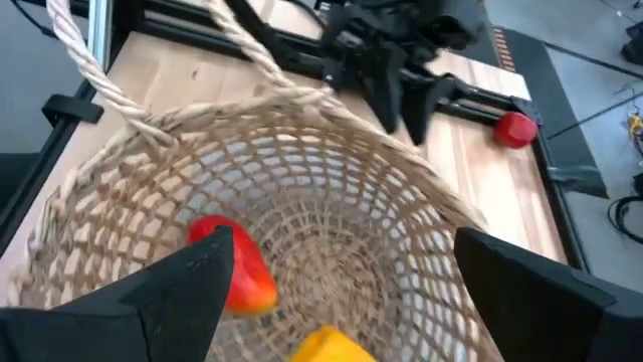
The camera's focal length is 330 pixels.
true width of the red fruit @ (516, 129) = 6.4 centimeters
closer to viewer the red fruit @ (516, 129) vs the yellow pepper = the yellow pepper
